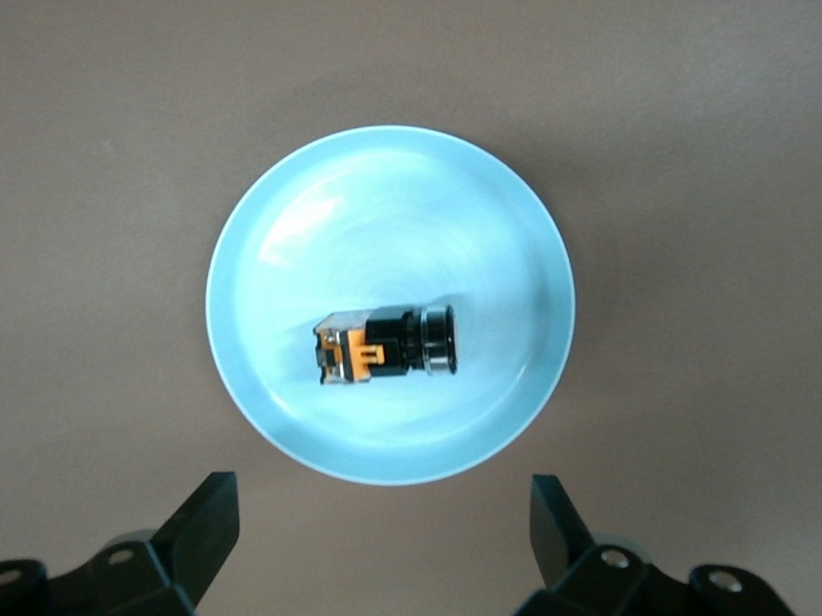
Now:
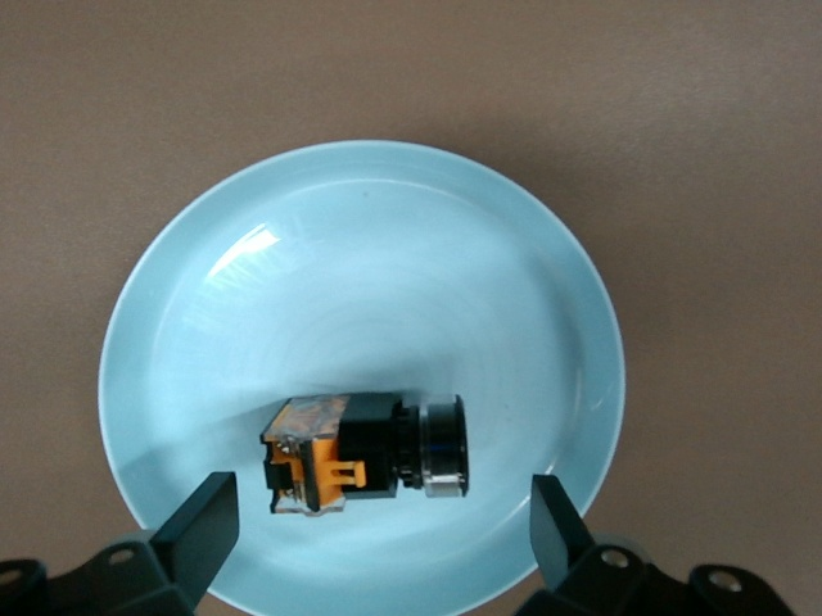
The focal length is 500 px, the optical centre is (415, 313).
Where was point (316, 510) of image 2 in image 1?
[351, 380]
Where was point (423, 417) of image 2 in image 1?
[423, 318]
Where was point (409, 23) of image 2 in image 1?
[412, 40]
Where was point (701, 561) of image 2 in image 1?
[651, 448]
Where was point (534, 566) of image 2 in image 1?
[512, 438]
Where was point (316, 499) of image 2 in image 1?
[351, 373]
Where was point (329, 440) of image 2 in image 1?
[359, 331]
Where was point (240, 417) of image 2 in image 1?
[299, 327]
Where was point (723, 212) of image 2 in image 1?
[658, 171]
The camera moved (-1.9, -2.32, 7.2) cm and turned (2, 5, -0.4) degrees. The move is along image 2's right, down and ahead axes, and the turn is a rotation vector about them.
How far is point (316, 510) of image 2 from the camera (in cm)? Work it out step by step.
Match in image 1: (351, 380)
Lens distortion: small
With the camera's turn undone = (351, 380) rotated by (-2, -5, 0.4) degrees = (305, 398)
Disparity in y = 398 - 510 = -112 px
Pixels from centre = 398 - 313 = 85 px
Depth = (focal length * move down - pixels from centre * move ahead) / disparity = (500 * (-2.32) - 85 * 7.2) / (-112) = (-1160 - 612) / (-112) = -1772 / (-112) = 15.8 cm
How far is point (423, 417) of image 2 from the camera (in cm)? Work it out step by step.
Match in image 1: (423, 318)
Lens distortion: small
With the camera's turn undone = (423, 318) rotated by (-2, -5, 0.4) degrees = (379, 335)
Disparity in y = 335 - 417 = -82 px
Pixels from centre = 335 - 313 = 22 px
Depth = (focal length * move down - pixels from centre * move ahead) / disparity = (500 * (-2.32) - 22 * 7.2) / (-82) = (-1160 - 158.4) / (-82) = -1318.4 / (-82) = 16.1 cm
